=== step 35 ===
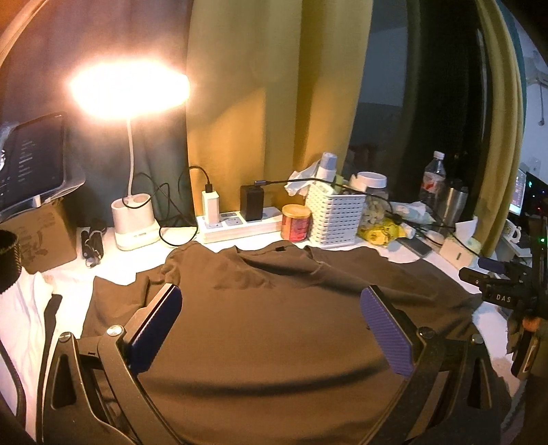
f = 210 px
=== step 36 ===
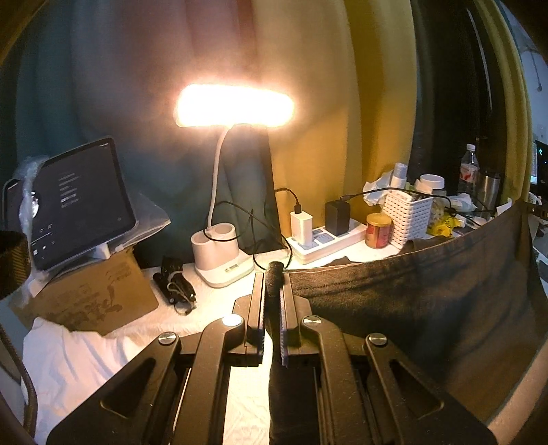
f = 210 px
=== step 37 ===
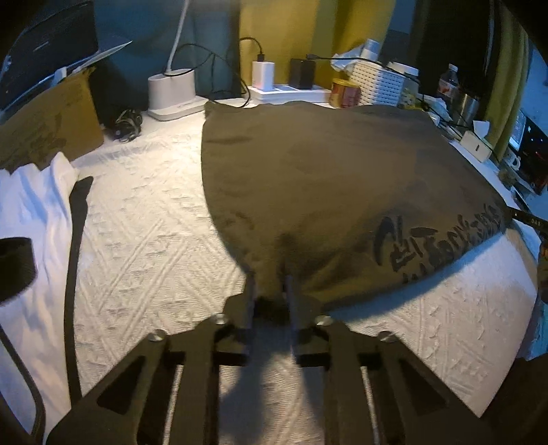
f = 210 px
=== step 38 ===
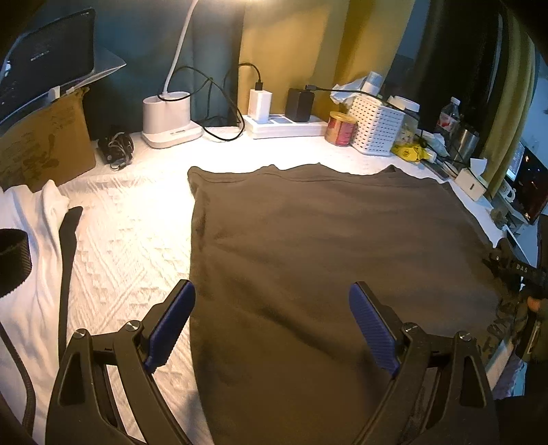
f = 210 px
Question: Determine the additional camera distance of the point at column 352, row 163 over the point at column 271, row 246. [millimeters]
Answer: About 164 millimetres

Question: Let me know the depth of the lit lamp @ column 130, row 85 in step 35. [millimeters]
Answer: About 172 millimetres

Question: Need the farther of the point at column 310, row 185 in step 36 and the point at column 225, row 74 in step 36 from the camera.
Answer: The point at column 310, row 185 in step 36

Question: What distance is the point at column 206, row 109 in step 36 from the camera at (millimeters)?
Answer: About 176 millimetres

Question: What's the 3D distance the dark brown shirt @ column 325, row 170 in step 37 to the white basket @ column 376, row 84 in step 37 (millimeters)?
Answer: About 300 millimetres

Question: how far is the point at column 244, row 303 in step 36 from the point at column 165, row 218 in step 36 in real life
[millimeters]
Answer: About 221 millimetres

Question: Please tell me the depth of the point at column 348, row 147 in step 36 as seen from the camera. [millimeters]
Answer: About 397 millimetres

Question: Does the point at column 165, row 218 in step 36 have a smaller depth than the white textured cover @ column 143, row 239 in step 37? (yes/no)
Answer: No

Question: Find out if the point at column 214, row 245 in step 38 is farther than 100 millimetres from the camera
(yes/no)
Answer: Yes

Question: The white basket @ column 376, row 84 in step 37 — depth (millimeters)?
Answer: About 305 millimetres

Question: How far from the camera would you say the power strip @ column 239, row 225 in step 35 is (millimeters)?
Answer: About 407 millimetres

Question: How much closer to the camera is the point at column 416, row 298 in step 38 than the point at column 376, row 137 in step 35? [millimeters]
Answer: 562 millimetres

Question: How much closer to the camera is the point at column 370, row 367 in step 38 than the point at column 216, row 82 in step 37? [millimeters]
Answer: 218 millimetres

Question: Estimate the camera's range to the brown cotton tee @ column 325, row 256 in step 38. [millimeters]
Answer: About 183 millimetres

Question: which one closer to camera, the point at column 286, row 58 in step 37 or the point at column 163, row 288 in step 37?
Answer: The point at column 163, row 288 in step 37

